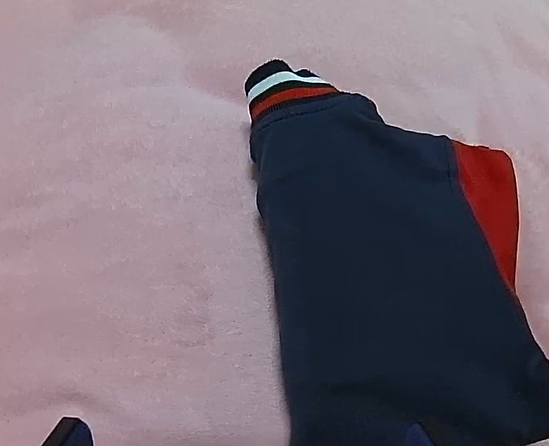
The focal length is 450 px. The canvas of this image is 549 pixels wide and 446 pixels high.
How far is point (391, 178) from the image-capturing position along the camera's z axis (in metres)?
0.21

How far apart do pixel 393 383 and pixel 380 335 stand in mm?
21

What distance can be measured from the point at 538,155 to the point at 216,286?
22.7 centimetres

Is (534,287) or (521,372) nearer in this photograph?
(521,372)

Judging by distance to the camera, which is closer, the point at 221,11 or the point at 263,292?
the point at 263,292

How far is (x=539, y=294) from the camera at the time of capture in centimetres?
22.1

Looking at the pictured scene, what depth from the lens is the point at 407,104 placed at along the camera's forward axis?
274 mm

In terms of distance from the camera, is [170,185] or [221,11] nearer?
[170,185]

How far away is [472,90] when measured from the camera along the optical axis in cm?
28.2

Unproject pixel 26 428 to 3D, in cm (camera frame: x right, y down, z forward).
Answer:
(-12.7, 10.0, 18.2)

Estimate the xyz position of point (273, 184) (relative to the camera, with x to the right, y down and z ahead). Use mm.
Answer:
(-1, -18, 211)

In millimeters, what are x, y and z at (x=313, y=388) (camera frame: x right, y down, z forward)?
(17, 70, 179)

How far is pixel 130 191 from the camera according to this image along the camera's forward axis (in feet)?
0.79

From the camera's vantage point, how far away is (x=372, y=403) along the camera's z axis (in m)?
0.17

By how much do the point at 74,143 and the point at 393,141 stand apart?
189 mm

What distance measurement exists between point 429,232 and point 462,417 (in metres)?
0.09

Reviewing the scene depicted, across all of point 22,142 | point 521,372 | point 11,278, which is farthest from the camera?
point 22,142

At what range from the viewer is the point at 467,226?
20.4 cm

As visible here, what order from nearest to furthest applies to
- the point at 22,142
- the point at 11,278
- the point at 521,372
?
the point at 521,372 < the point at 11,278 < the point at 22,142

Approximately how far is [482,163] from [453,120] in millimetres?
62

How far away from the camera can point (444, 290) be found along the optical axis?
19.1 centimetres

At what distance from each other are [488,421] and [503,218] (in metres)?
0.10

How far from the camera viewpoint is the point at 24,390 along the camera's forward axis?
191 millimetres
